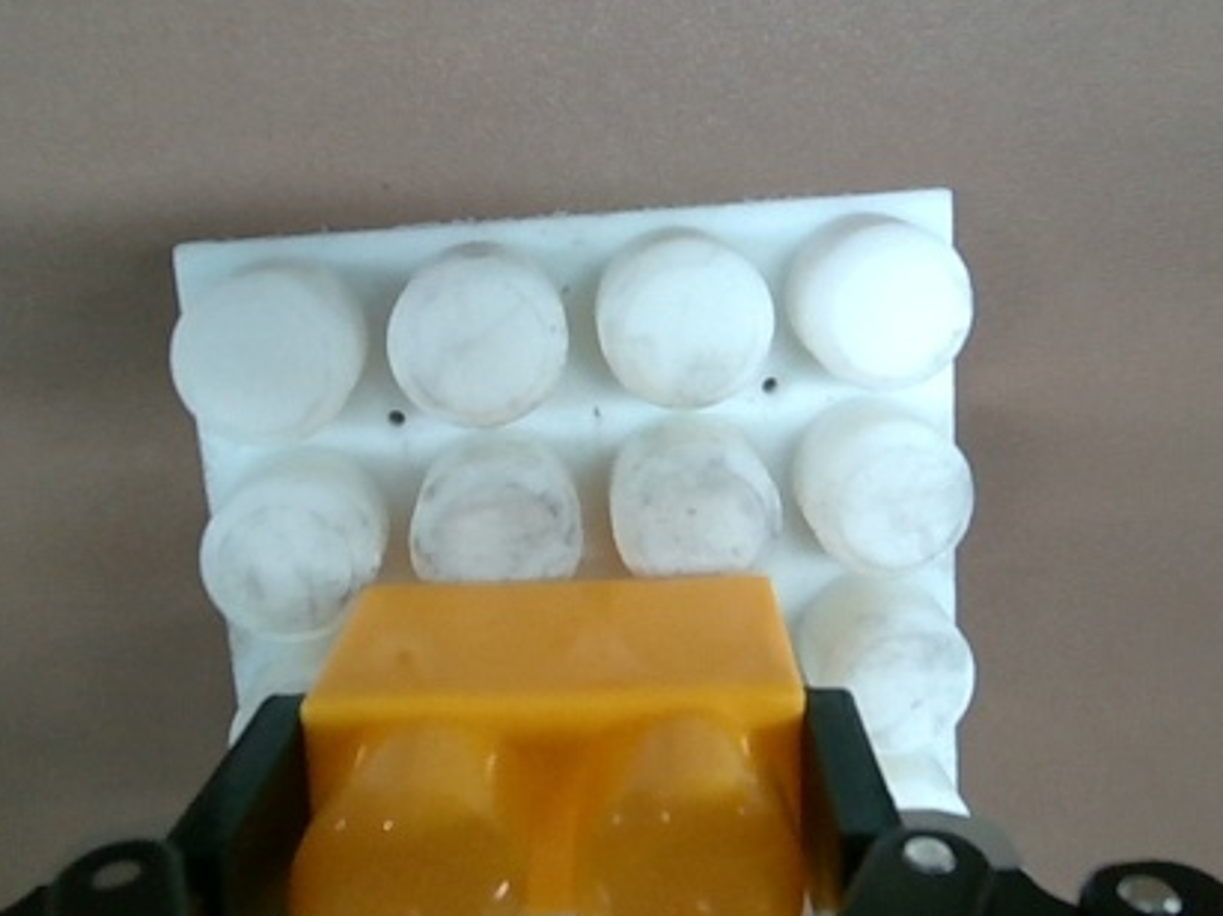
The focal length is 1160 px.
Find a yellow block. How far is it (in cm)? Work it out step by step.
Position in the image: (528, 750)
Endpoints: (311, 794), (798, 782)
Apparent span = √((798 − 311)² + (794 − 782)²) = 487 px
Actual span ≈ 6.0 cm
Depth = focal length × actual span / apparent span = 1160 × 6.0 / 487 = 14.3 cm
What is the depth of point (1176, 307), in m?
0.207
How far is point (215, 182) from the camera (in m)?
0.188
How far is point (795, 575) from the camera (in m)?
0.189
